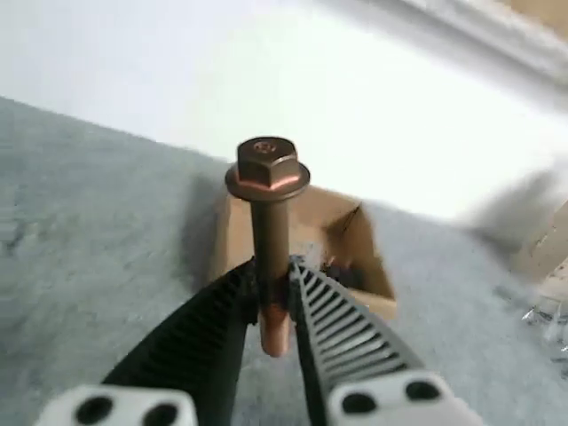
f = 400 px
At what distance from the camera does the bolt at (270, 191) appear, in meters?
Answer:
0.099 meters
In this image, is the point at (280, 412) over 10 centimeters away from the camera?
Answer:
yes
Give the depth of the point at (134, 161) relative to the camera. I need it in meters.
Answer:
0.437 meters
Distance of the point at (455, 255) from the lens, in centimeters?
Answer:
57.3 centimeters
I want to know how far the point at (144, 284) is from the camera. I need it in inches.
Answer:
12.3 inches
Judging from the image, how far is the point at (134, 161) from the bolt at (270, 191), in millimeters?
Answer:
378 millimeters
